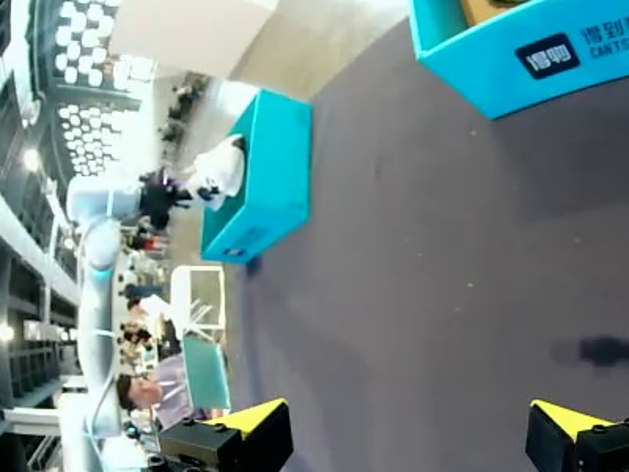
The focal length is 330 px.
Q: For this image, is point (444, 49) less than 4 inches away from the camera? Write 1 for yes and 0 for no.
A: 0
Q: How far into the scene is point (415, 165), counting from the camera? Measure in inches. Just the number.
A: 17.6
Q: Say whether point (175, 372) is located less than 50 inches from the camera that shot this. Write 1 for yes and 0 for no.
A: 0
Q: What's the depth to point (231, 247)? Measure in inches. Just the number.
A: 31.9
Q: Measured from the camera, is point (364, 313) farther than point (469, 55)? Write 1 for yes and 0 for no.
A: 1
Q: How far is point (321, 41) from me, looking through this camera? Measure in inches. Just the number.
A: 111.7
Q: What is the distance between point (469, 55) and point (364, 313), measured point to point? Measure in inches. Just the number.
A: 15.1
